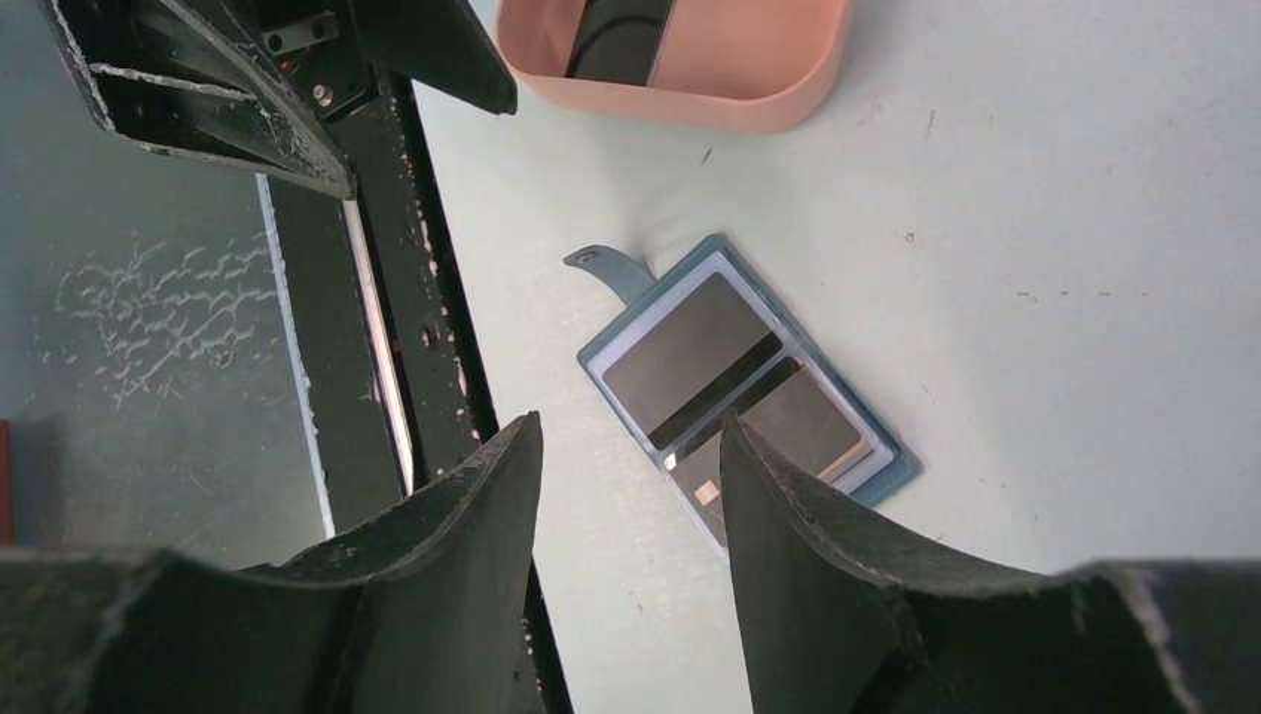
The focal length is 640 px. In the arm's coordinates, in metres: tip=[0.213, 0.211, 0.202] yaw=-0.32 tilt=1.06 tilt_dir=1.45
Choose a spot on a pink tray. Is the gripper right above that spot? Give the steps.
Pink tray: pixel (750, 51)
Where the gripper would land: (757, 436)
Error right in the picture: about 0.003 m
Error up in the picture: about 0.208 m
Picture right, in the arm's axes = (cos(yaw), sin(yaw)) = (cos(-0.32), sin(-0.32)) = (0.949, -0.315)
Picture up, in the arm's axes = (-sin(yaw), cos(yaw)) = (0.315, 0.949)
Move = error right * picture right + error up * picture up = 0.003 * (0.949, -0.315) + 0.208 * (0.315, 0.949) = (0.068, 0.196) m
New position = tip + move = (0.213, 0.211) + (0.068, 0.196) = (0.281, 0.407) m
Length of the move = sqrt(0.068^2 + 0.196^2) = 0.207 m
Lined up (within 0.02 m)? 0.207 >= 0.02, so no
